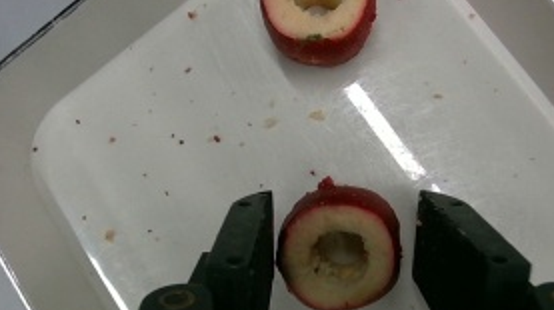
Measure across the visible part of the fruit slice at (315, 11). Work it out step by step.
Physical size ~ 2.7 cm
Edge pixels: (263, 11), (375, 11)
Apparent size = 375 - 263 = 112 px
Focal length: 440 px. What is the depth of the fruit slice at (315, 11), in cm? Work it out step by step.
Depth = focal length * physical size / apparent size = 440 * 2.7 / 112 = 10.6 cm
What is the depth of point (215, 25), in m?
0.128
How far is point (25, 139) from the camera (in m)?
0.131
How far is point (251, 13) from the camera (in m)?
0.126
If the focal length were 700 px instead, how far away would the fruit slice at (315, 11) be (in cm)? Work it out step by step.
Depth = focal length * physical size / apparent size = 700 * 2.7 / 112 = 16.9 cm
